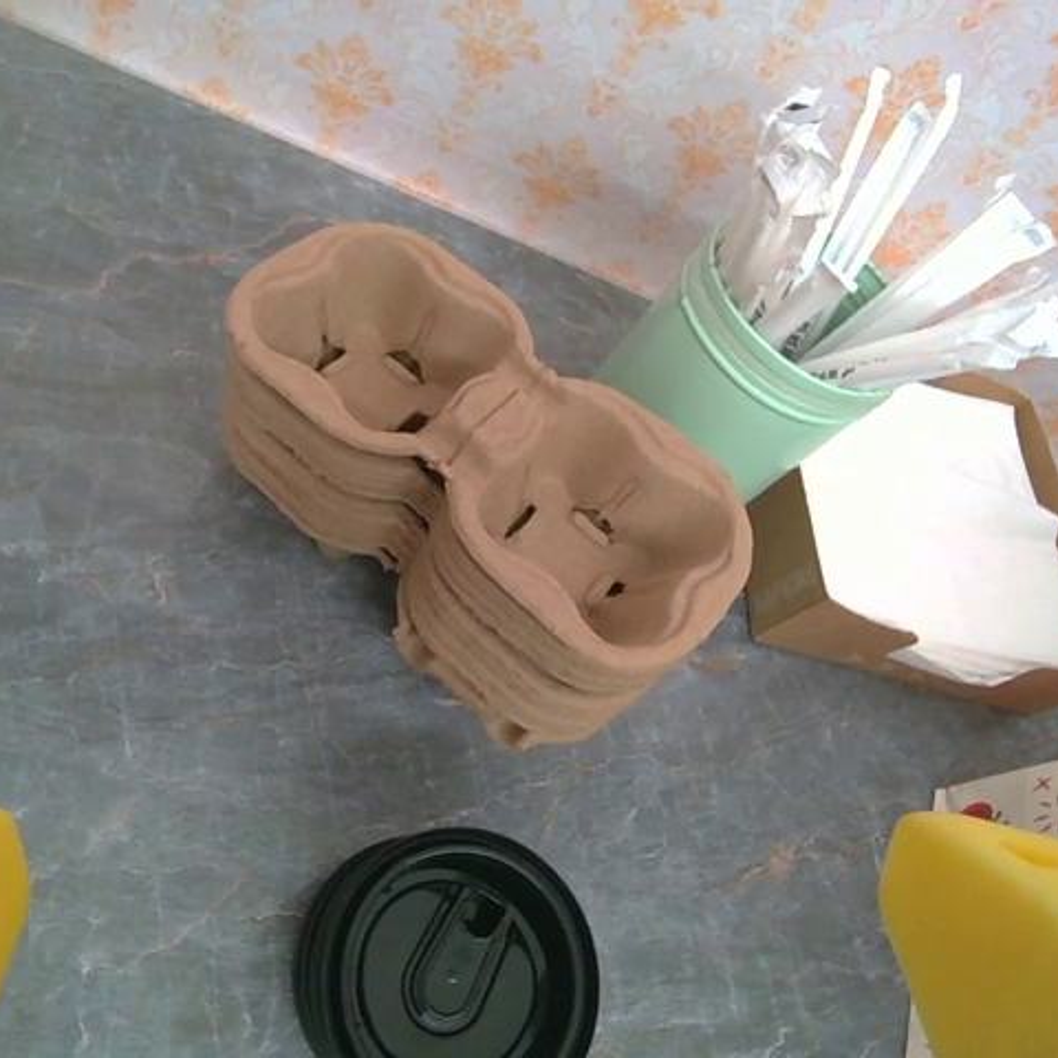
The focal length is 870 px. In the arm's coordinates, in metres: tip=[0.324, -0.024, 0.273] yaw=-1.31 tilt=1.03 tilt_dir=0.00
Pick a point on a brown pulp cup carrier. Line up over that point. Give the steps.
Brown pulp cup carrier: at (567, 541)
Where the gripper would land: (170, 972)
Offset right in the image: about 0.123 m
Offset up in the image: about 0.154 m
Image right, in the arm's axes = (cos(yaw), sin(yaw)) = (cos(-1.31), sin(-1.31)) = (0.258, -0.966)
Image up, in the arm's axes = (-sin(yaw), cos(yaw)) = (0.966, 0.258)
Move = offset right * image right + offset up * image up = 0.123 * (0.258, -0.966) + 0.154 * (0.966, 0.258) = (0.180, -0.079) m
New position = tip + move = (0.324, -0.024) + (0.180, -0.079) = (0.504, -0.103) m
Length of the move = sqrt(0.180^2 + (-0.079)^2) = 0.197 m
Lined up to begin with (within 0.02 m)? 0.197 >= 0.02, so no
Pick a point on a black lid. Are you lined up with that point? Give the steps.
Black lid: at (444, 942)
Where the gripper would land: (170, 972)
Offset right in the image: about 0.081 m
Offset up in the image: about 0.007 m
Image right, in the arm's axes = (cos(yaw), sin(yaw)) = (cos(-1.31), sin(-1.31)) = (0.258, -0.966)
Image up, in the arm's axes = (-sin(yaw), cos(yaw)) = (0.966, 0.258)
Move = offset right * image right + offset up * image up = 0.081 * (0.258, -0.966) + 0.007 * (0.966, 0.258) = (0.028, -0.076) m
New position = tip + move = (0.324, -0.024) + (0.028, -0.076) = (0.352, -0.100) m
Length of the move = sqrt(0.028^2 + (-0.076)^2) = 0.081 m
Lined up (within 0.02 m)? 0.081 >= 0.02, so no
